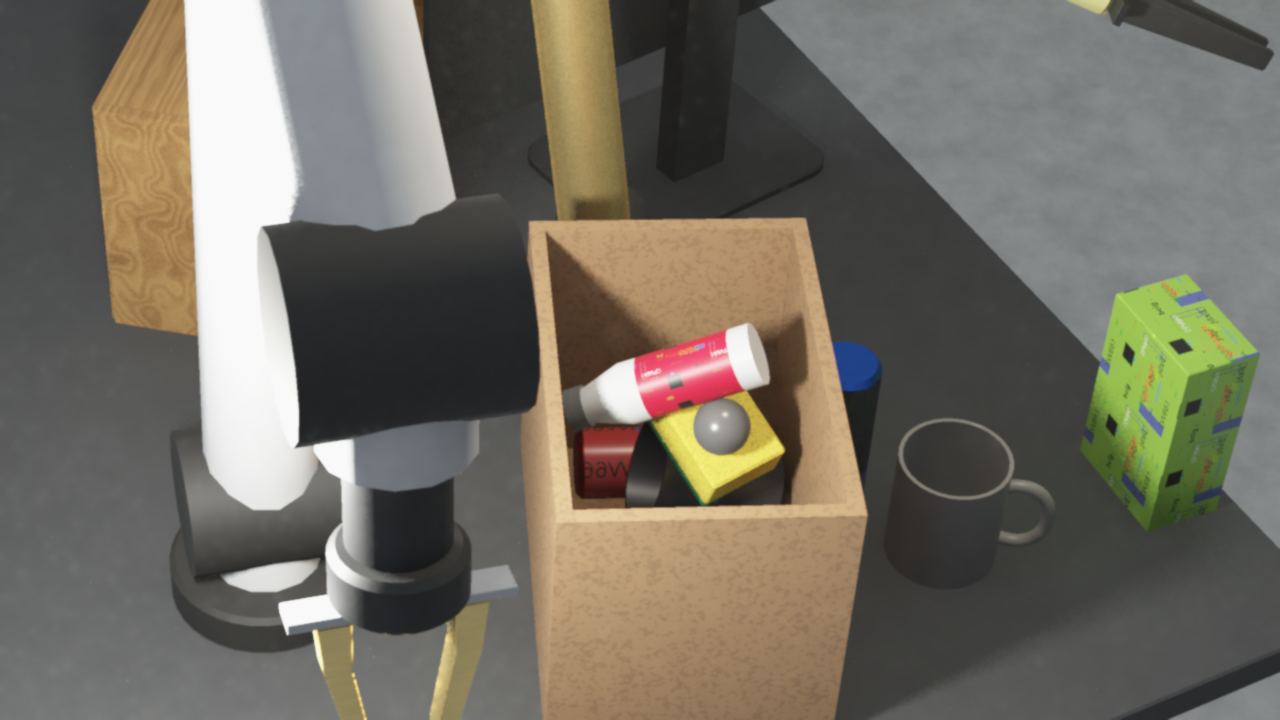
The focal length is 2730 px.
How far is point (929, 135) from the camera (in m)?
3.485
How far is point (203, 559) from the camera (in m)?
1.865
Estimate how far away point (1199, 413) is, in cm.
199.3
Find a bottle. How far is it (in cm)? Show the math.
Position in the image: (670, 380)
Endpoints: (564, 412), (763, 352)
Span in pixels = sqrt((763 - 564)^2 + (412 - 352)^2) = 208 px
Real span: about 14.5 cm
Depth = focal length * real span / span in pixels = 2730 * 14.5 / 208 = 190.3 cm
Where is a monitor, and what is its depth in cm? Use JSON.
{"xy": [663, 143], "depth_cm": 231.8}
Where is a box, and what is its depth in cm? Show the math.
Position in the image: (1168, 401)
Endpoints: (1141, 524), (1196, 286)
Span in pixels = sqrt((1196 - 1141)^2 + (524 - 286)^2) = 244 px
Real span: about 18.7 cm
Depth = focal length * real span / span in pixels = 2730 * 18.7 / 244 = 209.2 cm
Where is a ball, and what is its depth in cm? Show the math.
Position in the image: (721, 427)
Endpoints: (693, 427), (750, 427)
Span in pixels = 750 - 693 = 57 px
Real span: about 3.9 cm
Depth = focal length * real span / span in pixels = 2730 * 3.9 / 57 = 186.8 cm
